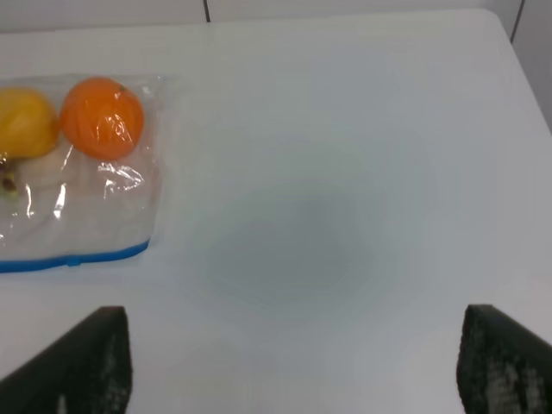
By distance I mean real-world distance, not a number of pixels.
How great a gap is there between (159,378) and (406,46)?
1.528ft

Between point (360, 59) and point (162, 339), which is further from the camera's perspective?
point (360, 59)

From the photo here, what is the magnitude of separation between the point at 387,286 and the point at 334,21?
388mm

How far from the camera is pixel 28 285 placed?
0.442m

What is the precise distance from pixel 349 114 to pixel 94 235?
28.3cm

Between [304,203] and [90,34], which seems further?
[90,34]

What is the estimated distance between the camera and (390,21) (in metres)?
0.665

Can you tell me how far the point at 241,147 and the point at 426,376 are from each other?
27.9 centimetres

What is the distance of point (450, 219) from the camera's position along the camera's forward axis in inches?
18.35

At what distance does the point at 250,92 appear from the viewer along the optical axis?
58.6 cm

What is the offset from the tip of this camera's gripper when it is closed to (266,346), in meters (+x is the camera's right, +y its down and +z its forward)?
(-0.011, 0.075, 0.278)

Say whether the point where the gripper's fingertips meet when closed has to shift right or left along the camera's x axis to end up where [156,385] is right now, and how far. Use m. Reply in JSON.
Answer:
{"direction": "left", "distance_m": 0.090}

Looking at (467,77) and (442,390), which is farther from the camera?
(467,77)

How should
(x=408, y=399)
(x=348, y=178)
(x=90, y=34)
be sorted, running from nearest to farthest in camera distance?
(x=408, y=399) → (x=348, y=178) → (x=90, y=34)

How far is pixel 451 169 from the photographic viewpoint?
50.4 cm

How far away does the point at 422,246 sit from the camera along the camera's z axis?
17.69 inches

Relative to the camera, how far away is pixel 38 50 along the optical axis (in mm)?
653

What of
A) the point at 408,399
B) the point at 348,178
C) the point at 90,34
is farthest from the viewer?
the point at 90,34

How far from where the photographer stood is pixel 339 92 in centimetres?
58.1

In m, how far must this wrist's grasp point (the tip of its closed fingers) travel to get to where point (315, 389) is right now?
0.275

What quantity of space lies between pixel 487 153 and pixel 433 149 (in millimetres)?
51

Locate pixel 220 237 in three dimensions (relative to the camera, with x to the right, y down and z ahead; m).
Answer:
(-0.051, 0.026, 0.463)

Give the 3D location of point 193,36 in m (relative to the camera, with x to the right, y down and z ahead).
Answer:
(-0.105, -0.214, 0.659)

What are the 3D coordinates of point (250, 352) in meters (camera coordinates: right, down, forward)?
(-0.021, 0.108, 0.395)

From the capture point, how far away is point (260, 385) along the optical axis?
1.243 ft

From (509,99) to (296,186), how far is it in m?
0.256

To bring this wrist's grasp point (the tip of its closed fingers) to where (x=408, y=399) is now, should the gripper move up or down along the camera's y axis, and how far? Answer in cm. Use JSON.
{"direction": "down", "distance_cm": 10.4}
